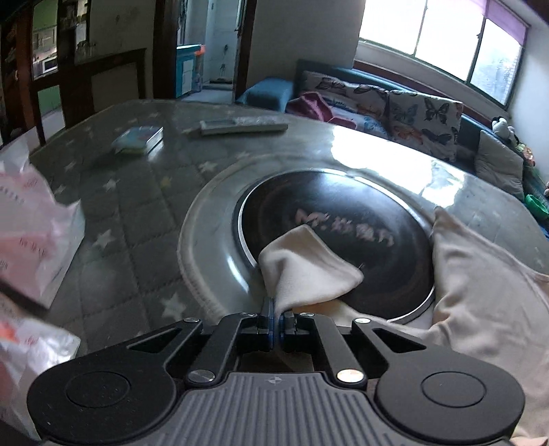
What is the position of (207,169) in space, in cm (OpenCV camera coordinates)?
(-8.7, -8.9, 30.3)

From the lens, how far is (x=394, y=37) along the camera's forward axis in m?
1.73

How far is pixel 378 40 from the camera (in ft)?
5.93

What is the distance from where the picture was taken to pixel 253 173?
1.028 feet

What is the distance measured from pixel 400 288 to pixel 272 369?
14.7cm

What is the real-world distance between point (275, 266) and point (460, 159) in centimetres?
218.3

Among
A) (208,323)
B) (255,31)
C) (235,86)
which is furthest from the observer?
(235,86)

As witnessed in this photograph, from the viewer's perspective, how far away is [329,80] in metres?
1.45

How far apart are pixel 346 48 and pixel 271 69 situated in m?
0.60

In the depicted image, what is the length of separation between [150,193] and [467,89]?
3070mm

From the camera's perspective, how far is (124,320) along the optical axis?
0.15 meters

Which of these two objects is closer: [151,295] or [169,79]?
[151,295]

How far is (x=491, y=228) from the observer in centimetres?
32.6

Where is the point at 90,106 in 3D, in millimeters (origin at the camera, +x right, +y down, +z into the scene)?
(-1855, -1338, 1750)

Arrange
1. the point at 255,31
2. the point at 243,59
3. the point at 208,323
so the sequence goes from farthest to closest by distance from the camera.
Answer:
the point at 243,59
the point at 255,31
the point at 208,323

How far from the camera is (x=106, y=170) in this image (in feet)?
0.92

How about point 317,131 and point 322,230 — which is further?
point 317,131

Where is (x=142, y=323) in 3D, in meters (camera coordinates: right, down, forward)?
(-0.095, 0.059, 0.156)

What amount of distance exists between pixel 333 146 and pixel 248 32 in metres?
1.75

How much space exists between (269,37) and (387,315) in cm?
200.8

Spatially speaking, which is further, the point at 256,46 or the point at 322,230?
the point at 256,46

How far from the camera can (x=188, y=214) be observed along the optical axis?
9.52 inches

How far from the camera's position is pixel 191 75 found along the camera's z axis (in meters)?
2.68
